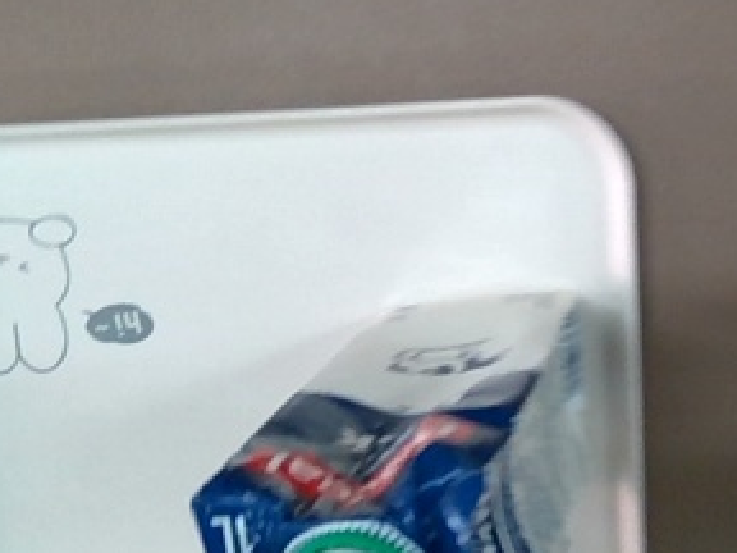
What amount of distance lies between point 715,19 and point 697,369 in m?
0.13

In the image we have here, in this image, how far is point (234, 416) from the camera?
414 mm

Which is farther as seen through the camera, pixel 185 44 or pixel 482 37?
pixel 185 44

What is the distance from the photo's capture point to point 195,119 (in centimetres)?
39.6

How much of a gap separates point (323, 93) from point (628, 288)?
0.448 feet

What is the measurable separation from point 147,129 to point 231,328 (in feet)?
0.28

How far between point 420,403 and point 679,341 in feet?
0.51

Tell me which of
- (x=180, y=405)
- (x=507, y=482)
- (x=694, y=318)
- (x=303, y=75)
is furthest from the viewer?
(x=180, y=405)

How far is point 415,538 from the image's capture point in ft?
0.61

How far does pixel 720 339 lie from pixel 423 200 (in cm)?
12.3

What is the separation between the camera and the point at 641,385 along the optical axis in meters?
0.36

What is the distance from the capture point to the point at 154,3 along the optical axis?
397mm

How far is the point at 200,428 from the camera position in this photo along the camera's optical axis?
420mm

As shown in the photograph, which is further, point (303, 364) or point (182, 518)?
point (182, 518)

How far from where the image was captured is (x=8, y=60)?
0.42 meters

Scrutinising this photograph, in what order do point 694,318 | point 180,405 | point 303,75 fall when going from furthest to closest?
point 180,405 > point 303,75 > point 694,318

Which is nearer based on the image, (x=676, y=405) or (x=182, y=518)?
(x=676, y=405)

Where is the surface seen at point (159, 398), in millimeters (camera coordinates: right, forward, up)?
(-83, 423, -50)

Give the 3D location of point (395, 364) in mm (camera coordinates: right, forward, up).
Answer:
(8, 287, -25)

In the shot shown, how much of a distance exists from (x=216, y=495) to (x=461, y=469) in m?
0.05

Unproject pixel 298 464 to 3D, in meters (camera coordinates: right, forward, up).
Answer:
(-0.014, 0.212, -0.039)

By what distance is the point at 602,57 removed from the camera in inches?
13.83

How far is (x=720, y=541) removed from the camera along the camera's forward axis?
365mm
